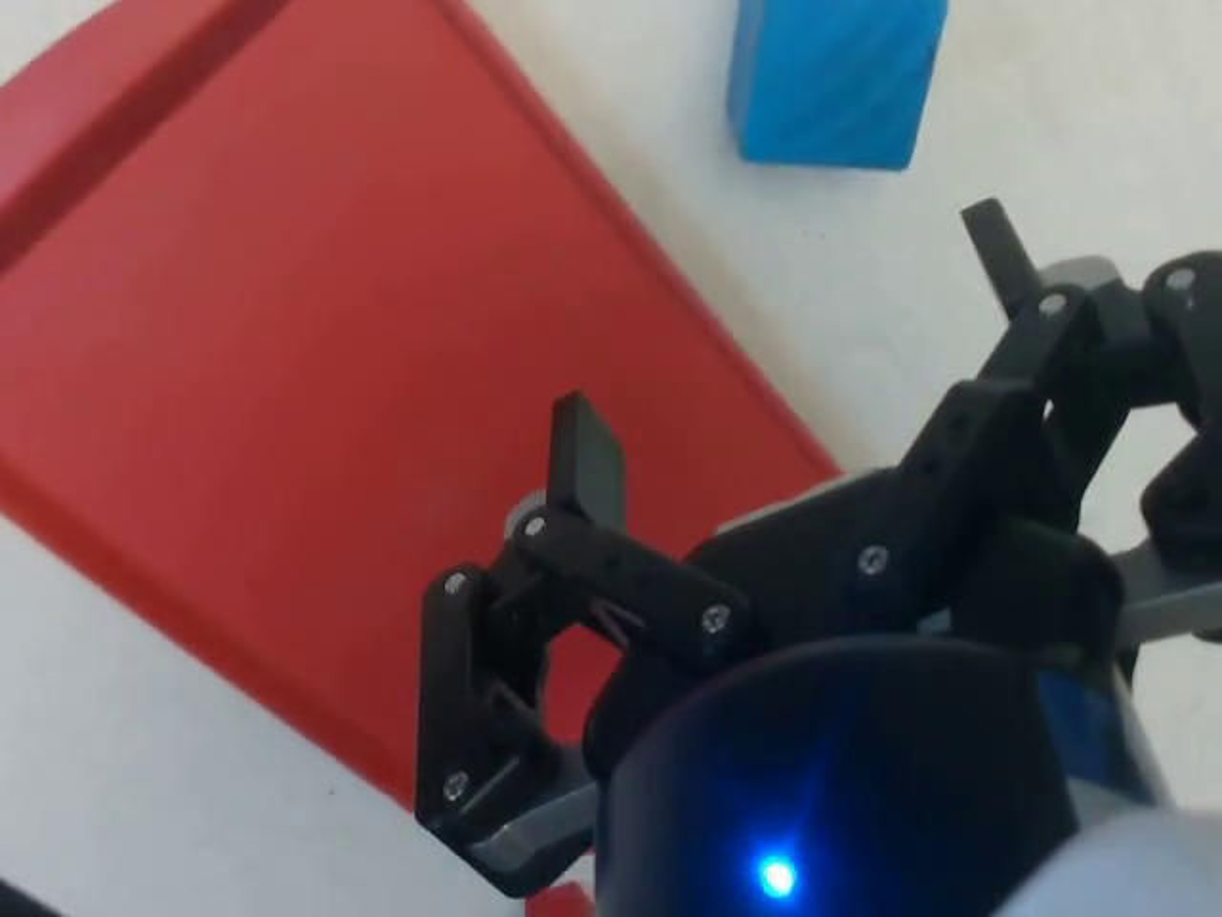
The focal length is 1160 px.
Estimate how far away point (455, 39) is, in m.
0.358
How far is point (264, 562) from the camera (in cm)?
47.5
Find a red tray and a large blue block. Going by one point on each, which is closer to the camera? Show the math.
Red tray: pixel (316, 262), depth ≈ 40.0 cm
Large blue block: pixel (829, 77), depth ≈ 31.6 cm
Compare the depths: 31.6 < 40.0
Answer: large blue block
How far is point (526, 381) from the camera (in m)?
0.428
